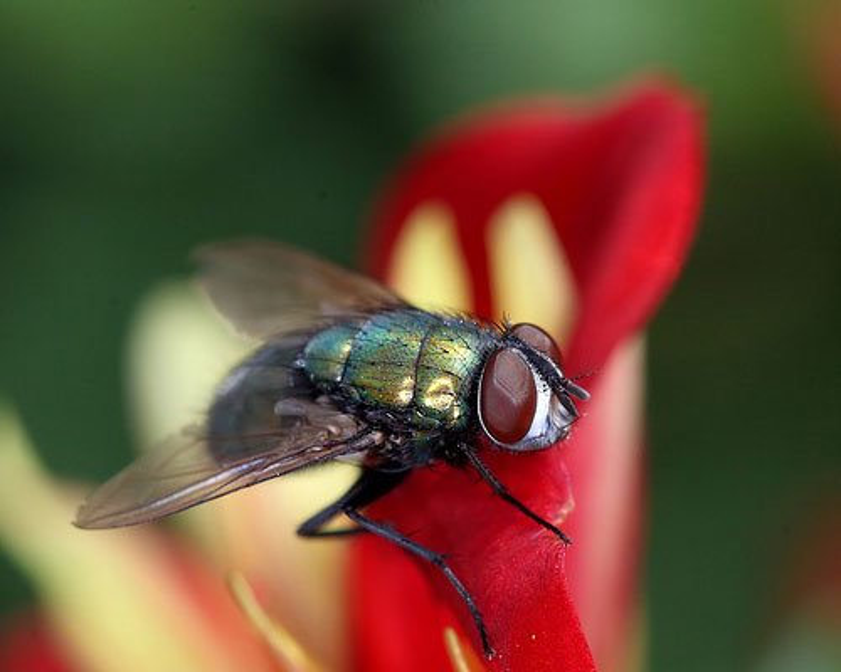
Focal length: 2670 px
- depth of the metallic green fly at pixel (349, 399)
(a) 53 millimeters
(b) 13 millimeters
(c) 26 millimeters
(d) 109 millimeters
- a
